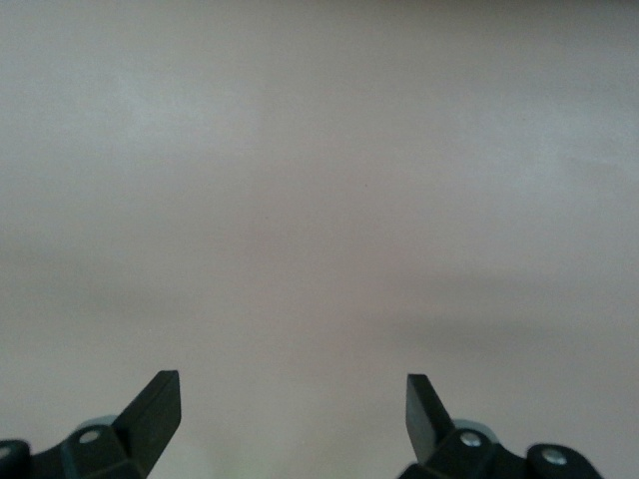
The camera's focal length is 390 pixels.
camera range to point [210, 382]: 62.2 cm
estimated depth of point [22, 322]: 60.8 cm
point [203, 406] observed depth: 62.9 cm
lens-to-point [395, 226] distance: 58.0 cm
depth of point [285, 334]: 60.8 cm
